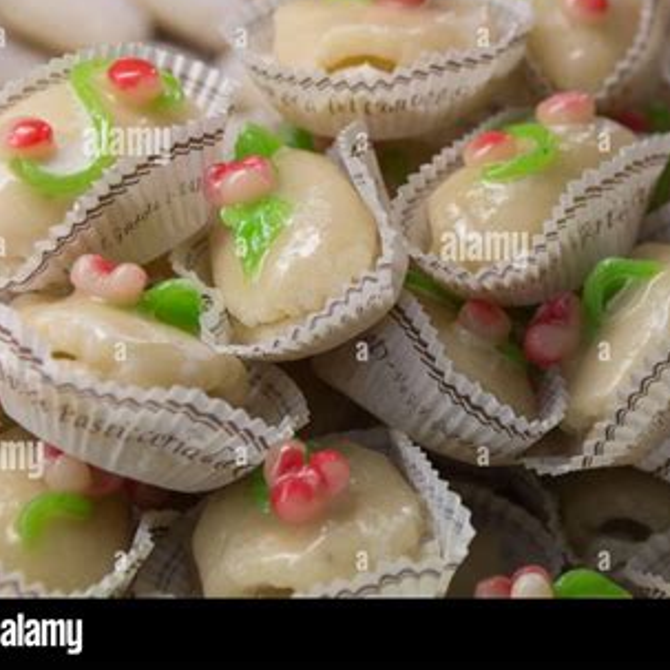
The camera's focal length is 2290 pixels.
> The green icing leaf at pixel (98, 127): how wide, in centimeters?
1.7 cm
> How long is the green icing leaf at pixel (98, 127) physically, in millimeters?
25 mm
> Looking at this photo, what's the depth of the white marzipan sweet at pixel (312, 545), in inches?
15.0 in
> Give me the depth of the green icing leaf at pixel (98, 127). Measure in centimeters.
40.8 cm
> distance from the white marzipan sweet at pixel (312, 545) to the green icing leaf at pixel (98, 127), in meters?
0.086 m
